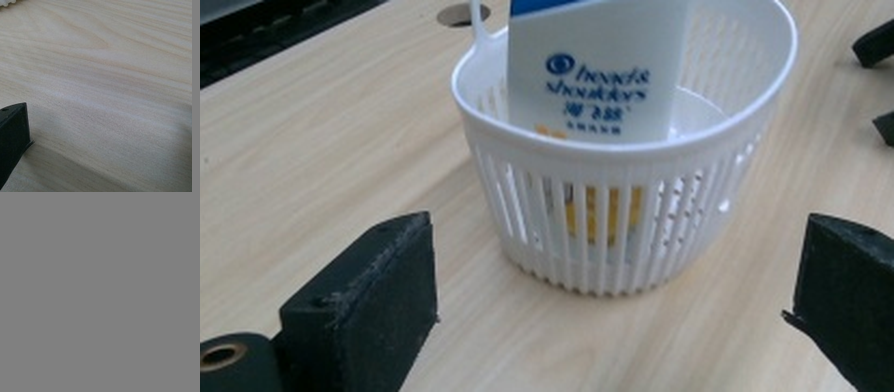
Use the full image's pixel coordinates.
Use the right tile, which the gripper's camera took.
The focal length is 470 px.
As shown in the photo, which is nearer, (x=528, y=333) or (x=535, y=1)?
(x=535, y=1)

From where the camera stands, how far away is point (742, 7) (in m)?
0.221

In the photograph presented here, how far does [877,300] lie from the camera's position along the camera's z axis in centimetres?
7.1

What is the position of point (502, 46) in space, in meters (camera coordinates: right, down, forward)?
(-0.019, -0.065, 0.205)

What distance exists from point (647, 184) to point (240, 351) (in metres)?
0.126

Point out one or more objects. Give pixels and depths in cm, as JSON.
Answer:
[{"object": "basket", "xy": [625, 207], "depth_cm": 17.0}, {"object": "bottle", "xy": [603, 46], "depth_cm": 13.9}]

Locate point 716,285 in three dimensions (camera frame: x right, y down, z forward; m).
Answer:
(0.084, 0.044, 0.227)

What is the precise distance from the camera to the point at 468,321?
0.222 m

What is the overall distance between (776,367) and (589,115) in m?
0.139

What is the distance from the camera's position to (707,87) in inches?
10.01

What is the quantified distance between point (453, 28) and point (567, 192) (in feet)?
0.982

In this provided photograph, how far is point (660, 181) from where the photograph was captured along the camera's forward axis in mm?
161

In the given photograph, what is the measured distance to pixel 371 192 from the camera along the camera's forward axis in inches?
11.22

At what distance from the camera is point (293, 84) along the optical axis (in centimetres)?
37.2

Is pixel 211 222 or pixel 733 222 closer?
pixel 733 222

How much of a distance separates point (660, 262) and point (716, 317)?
42 millimetres

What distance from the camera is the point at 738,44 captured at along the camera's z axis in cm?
22.9

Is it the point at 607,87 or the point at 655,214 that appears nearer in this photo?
the point at 607,87
